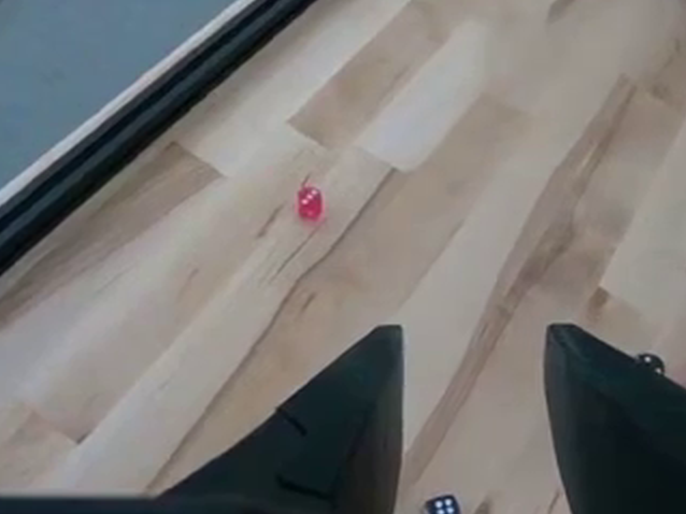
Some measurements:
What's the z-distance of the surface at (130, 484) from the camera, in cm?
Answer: 34.1
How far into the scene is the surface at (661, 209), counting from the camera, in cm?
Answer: 43.6
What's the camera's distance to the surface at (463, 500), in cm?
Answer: 34.4
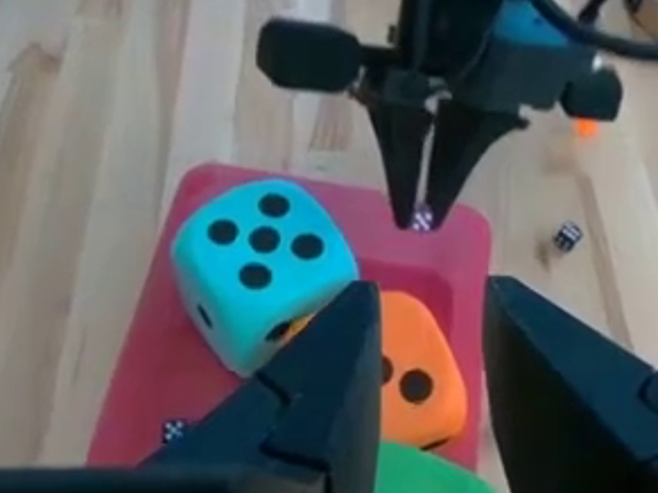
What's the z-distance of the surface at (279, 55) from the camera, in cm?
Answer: 32.8
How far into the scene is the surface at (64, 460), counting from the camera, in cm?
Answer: 42.2
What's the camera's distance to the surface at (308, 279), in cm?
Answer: 38.9
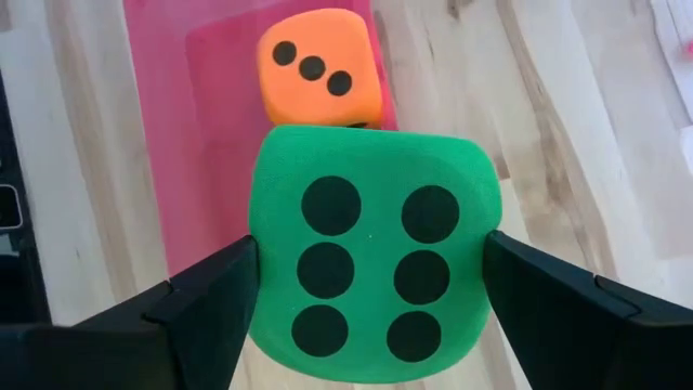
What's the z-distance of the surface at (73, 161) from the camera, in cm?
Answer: 34.7
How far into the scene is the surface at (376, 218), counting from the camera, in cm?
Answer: 10.3
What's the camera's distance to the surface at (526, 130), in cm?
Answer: 29.5
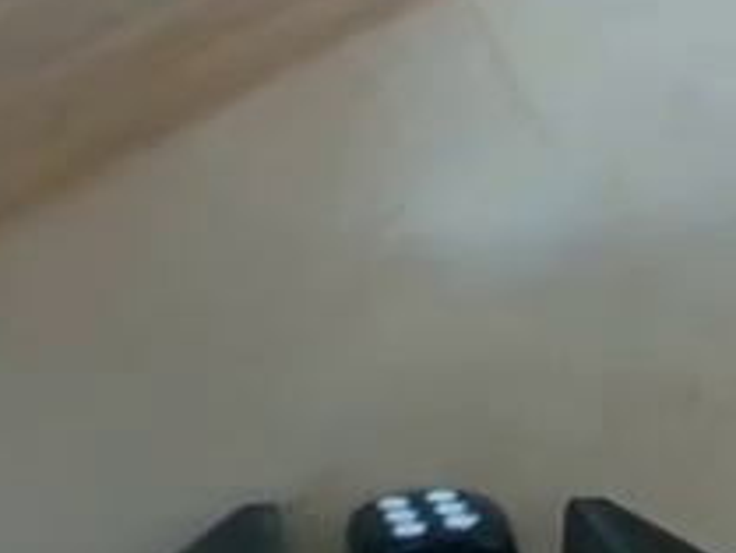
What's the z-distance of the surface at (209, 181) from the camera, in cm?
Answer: 10.3
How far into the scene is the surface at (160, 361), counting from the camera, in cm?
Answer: 10.4
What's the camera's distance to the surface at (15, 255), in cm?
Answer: 10.1
